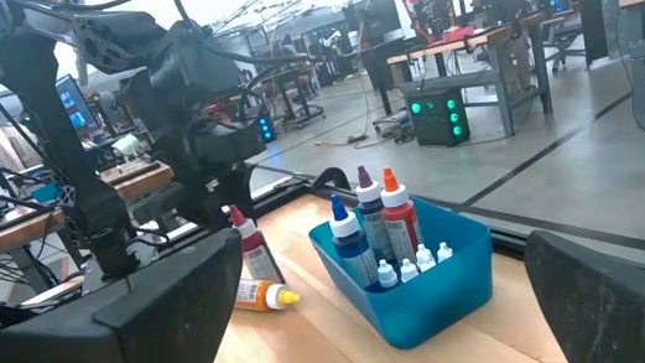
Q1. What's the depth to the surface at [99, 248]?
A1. 0.650 metres.

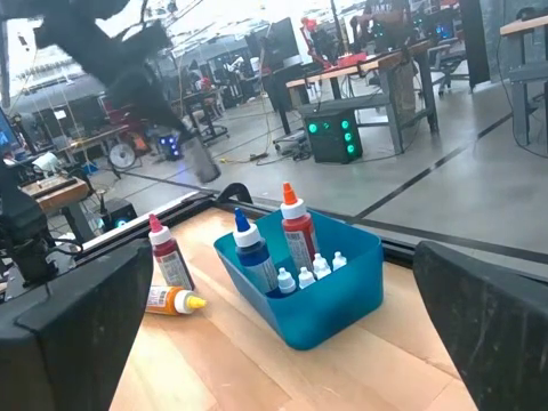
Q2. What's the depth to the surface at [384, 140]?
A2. 3.586 metres.

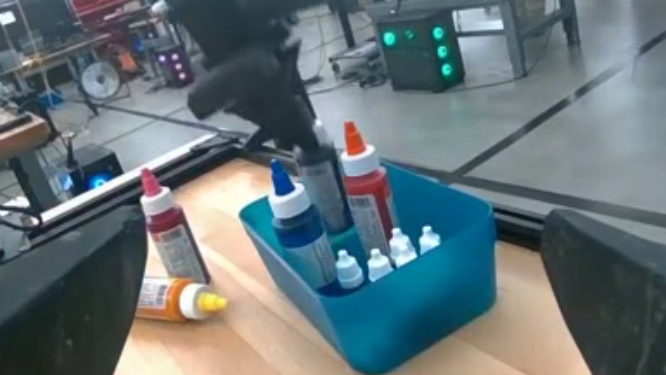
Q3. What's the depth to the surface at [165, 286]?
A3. 0.462 metres.

